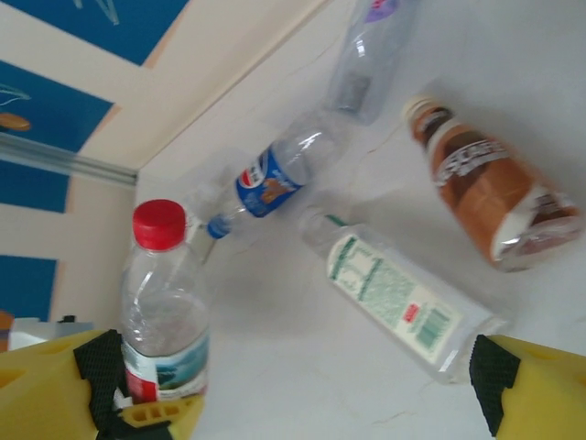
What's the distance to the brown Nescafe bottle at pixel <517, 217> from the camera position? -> It's about 20.5 centimeters away.
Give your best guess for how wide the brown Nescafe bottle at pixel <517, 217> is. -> I'd put it at 5.6 centimeters.
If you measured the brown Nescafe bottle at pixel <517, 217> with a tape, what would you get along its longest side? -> That's around 15.9 centimeters.
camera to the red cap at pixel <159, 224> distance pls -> It's 20.9 centimeters away.
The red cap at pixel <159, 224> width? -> Around 3.0 centimeters, I'd say.
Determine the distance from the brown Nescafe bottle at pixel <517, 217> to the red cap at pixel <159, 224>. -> Around 20.6 centimeters, point to point.
